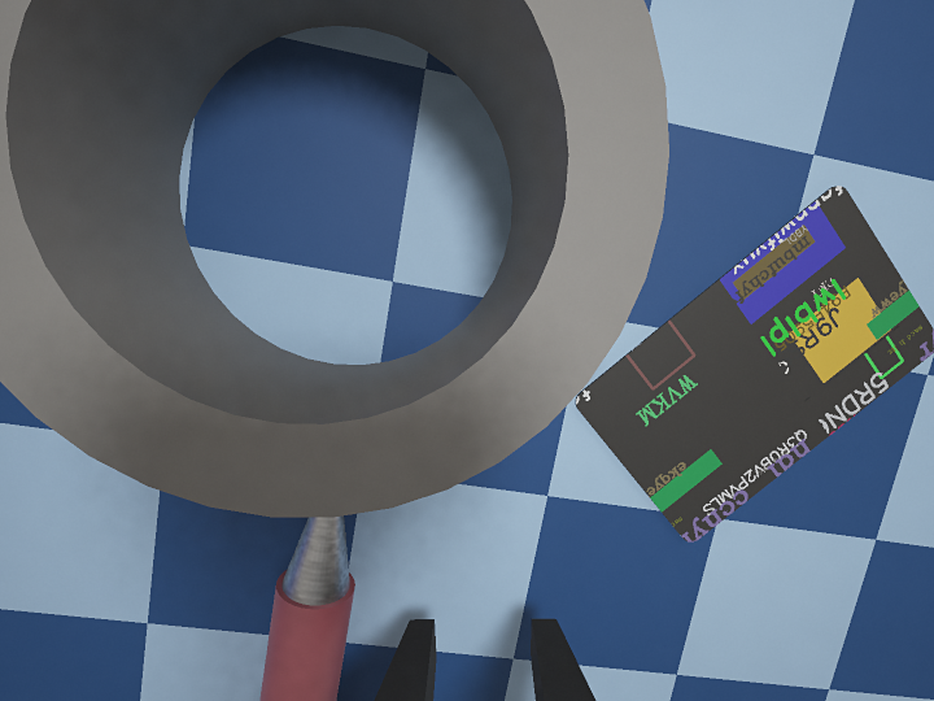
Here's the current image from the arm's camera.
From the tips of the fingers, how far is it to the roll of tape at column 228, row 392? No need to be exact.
89 millimetres.
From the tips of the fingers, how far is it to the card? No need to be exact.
99 millimetres.
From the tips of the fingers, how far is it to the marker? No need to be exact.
43 millimetres.
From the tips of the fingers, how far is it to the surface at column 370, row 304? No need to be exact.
87 millimetres.
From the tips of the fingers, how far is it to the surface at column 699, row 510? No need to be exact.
66 millimetres.
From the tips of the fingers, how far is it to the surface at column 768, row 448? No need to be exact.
89 millimetres.
